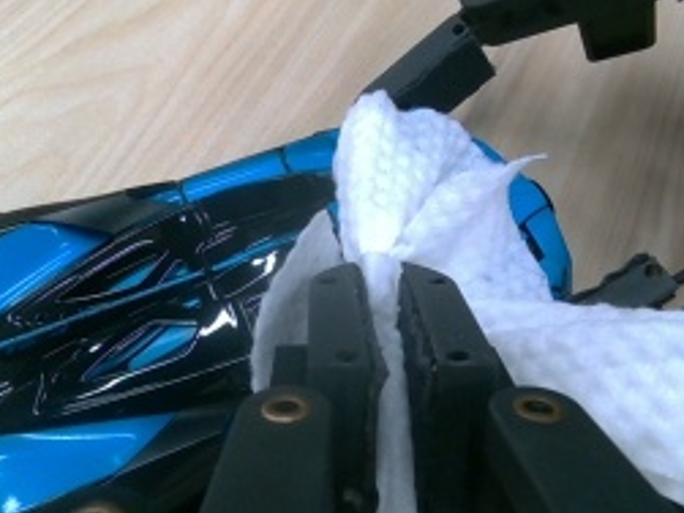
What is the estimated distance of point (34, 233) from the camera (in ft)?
0.37

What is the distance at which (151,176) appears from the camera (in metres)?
0.16

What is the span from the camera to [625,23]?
15.9 centimetres

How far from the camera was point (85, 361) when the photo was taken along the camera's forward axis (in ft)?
0.34

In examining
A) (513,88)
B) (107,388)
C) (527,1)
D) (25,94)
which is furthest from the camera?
(513,88)

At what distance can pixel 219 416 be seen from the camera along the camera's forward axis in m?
0.10

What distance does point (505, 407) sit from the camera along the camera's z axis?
0.212 ft

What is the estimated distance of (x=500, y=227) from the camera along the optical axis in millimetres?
115

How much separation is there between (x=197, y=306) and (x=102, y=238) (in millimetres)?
26

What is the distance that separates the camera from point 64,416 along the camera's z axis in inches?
3.87

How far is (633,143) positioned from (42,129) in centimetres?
18.0

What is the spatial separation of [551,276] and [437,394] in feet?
0.25

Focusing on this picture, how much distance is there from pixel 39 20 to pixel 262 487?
0.18 metres

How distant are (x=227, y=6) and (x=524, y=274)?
0.466ft

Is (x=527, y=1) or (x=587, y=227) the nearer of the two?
(x=527, y=1)

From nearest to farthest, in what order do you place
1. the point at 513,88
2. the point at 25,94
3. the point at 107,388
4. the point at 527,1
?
1. the point at 107,388
2. the point at 527,1
3. the point at 25,94
4. the point at 513,88

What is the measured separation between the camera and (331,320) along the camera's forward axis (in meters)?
0.08

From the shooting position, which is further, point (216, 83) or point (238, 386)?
point (216, 83)

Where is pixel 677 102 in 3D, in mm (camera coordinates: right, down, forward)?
(115, -53, 209)

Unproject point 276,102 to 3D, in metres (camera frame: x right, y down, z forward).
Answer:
(-0.020, -0.046, 0.179)

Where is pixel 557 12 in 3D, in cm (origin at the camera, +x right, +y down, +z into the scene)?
(5.2, -5.9, 14.7)

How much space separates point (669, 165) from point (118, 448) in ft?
0.60
